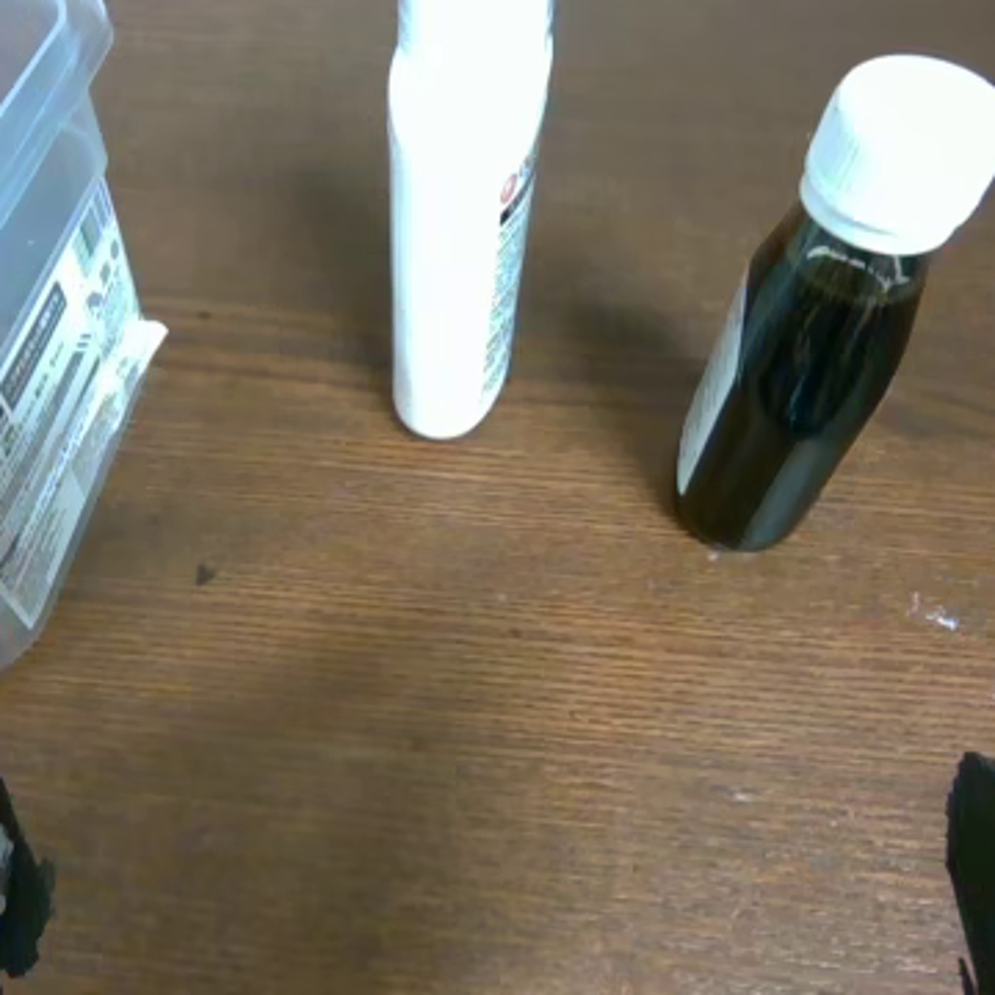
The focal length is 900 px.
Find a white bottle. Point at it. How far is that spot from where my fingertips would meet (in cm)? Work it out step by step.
Where the fingertips would meet: pixel (446, 823), depth ≈ 9.5 cm
White bottle: pixel (490, 92), depth ≈ 16.8 cm
Forward = object depth - fingertip depth = 16.8 - 9.5 = 7.3 cm
Right of the fingertips ≈ 0.8 cm
Down from the fingertips ≈ -11.0 cm
Straight-line distance = √(forward² + right² + down²) = √(7.3² + 0.8² + (-11.0)²) = 13.2 cm
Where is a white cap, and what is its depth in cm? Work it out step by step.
Position in the image: (913, 136)
Opposite edges: (859, 245), (950, 64)
Apparent size = √((950 - 859)² + (245 - 64)²) = 203 px
True size ≈ 3.4 cm
Distance = focal length · true size / apparent size = 900 · 3.4 / 203 = 15.1 cm
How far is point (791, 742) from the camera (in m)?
0.204
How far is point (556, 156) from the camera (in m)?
0.324
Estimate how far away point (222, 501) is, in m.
0.236
